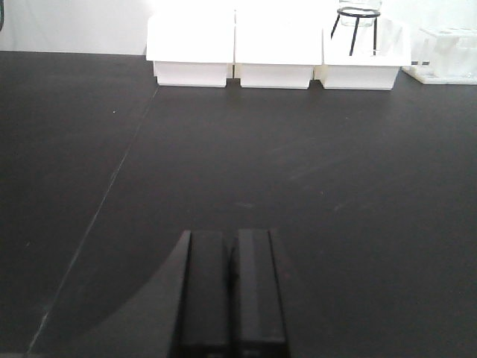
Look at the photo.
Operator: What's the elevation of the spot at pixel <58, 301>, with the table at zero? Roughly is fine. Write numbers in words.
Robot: Zero centimetres
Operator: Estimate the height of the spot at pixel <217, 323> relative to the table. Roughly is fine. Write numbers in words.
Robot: Sixteen centimetres
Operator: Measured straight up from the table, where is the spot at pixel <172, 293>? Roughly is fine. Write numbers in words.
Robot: Seventeen centimetres
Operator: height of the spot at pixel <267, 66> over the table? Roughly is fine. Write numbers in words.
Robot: Four centimetres
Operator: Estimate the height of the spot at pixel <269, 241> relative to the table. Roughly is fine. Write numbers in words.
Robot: Sixteen centimetres
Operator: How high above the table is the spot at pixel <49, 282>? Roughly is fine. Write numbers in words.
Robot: Zero centimetres
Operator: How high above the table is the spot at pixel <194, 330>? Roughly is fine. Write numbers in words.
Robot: Sixteen centimetres
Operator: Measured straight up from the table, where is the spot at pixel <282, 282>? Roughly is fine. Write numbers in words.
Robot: Sixteen centimetres
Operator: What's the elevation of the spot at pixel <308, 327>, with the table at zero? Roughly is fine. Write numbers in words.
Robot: Seventeen centimetres
